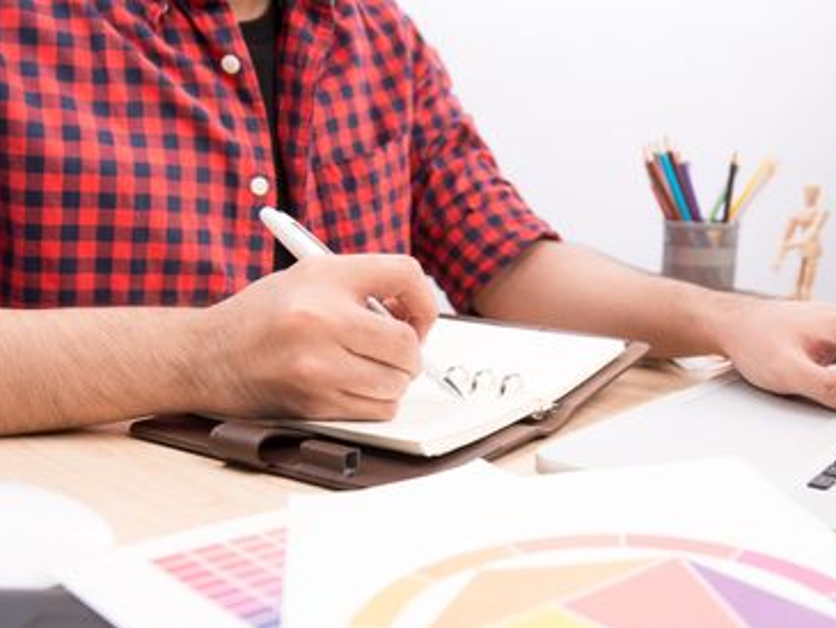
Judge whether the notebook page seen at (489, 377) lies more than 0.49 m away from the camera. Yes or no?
Yes.
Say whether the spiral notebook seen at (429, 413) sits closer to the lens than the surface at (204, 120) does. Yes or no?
Yes.
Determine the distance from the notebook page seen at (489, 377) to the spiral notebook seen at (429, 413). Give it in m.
0.065 m.
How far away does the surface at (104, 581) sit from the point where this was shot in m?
0.473 m.
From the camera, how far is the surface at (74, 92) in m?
0.876 m.
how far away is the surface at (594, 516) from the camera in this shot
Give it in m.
0.506 m.
